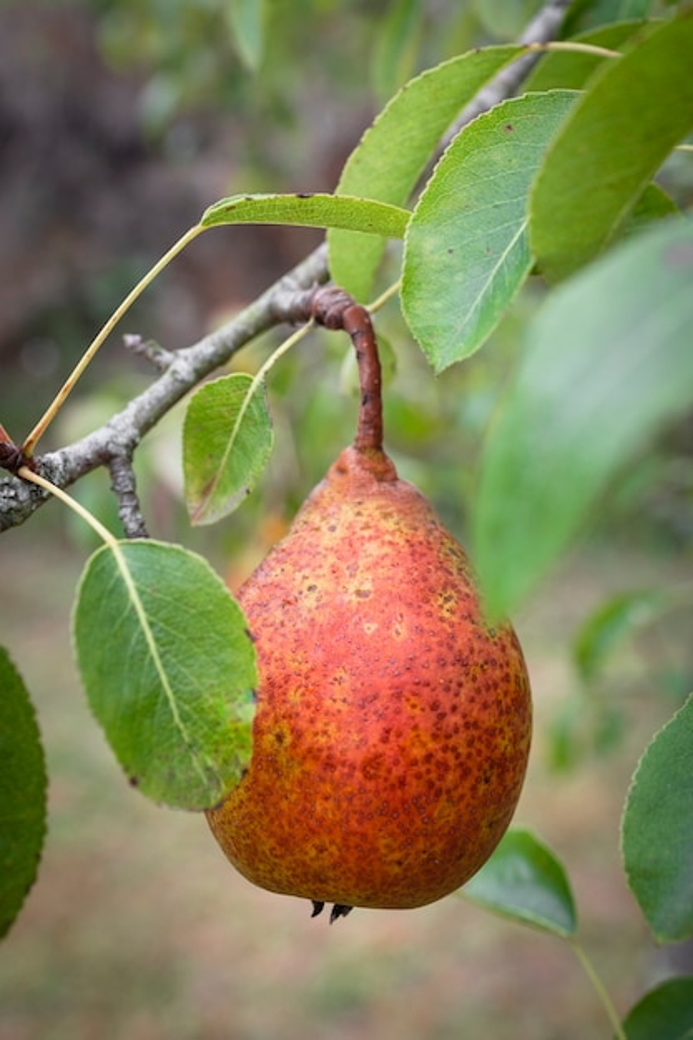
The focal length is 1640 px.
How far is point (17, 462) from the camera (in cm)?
35.7
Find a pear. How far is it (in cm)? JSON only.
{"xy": [373, 703], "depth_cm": 34.8}
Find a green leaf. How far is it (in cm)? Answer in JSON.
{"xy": [476, 228], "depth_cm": 34.4}
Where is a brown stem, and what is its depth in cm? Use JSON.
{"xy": [366, 358], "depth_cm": 38.4}
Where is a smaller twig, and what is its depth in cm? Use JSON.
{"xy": [103, 338], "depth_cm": 36.6}
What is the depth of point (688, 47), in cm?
27.3
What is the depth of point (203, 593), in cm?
33.0
